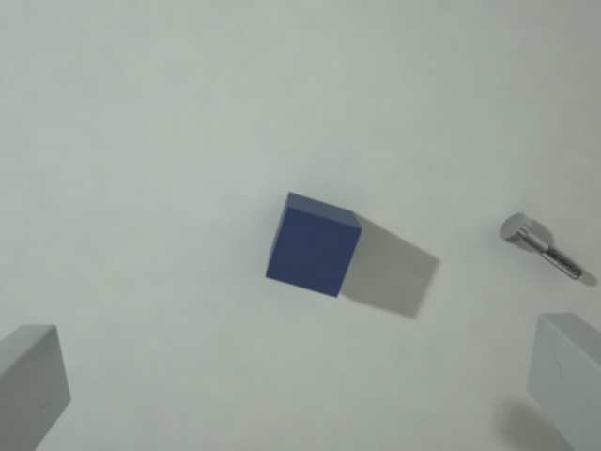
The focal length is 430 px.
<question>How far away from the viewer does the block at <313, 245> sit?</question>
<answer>around 7 inches</answer>
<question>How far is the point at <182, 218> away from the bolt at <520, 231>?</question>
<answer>around 6 inches</answer>
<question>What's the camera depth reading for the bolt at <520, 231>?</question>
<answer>around 7 inches</answer>
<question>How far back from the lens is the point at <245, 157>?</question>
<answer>around 8 inches</answer>
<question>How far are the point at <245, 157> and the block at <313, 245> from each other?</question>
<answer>around 2 inches</answer>
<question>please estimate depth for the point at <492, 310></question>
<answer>around 8 inches</answer>
